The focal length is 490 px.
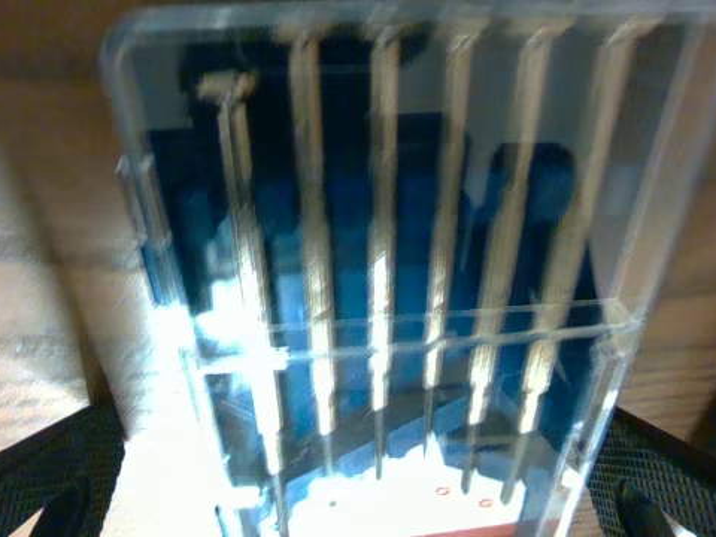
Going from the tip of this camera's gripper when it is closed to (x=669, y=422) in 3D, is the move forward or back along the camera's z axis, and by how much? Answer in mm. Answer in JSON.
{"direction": "forward", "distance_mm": 22}

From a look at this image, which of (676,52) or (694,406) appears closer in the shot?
(676,52)

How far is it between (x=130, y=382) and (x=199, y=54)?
62 mm

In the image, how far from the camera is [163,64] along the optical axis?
6.2 centimetres

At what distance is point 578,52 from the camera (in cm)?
6.9

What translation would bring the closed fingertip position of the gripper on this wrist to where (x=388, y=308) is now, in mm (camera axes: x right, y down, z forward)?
(7, -28, -17)

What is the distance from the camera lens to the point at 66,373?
0.290ft

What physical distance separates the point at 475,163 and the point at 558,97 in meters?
0.015

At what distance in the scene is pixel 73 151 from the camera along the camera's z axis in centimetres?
6.8

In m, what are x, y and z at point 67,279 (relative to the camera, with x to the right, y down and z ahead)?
(-0.048, 0.002, 0.078)

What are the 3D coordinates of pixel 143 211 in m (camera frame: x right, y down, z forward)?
(-0.032, -0.009, 0.072)

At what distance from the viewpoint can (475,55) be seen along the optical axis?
0.066 metres

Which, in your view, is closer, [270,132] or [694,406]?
[270,132]

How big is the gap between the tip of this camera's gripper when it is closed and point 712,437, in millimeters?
95

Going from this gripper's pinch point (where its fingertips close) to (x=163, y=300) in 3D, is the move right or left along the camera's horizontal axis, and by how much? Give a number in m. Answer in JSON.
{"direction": "left", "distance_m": 0.030}

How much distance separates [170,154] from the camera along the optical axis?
67 mm

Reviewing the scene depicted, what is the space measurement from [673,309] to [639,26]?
0.057 metres

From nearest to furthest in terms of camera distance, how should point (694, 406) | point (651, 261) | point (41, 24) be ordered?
point (41, 24), point (651, 261), point (694, 406)

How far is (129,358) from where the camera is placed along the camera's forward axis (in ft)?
0.289

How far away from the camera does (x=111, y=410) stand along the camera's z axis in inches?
3.58

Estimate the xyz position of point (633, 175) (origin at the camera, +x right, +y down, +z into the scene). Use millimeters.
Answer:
(45, -15, 81)

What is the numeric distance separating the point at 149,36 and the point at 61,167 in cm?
2.4

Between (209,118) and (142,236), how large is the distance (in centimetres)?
2.4

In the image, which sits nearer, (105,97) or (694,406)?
(105,97)

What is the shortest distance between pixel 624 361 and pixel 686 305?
0.017 metres

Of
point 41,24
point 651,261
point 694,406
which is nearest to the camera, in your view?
point 41,24

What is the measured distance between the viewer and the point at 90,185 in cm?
7.1
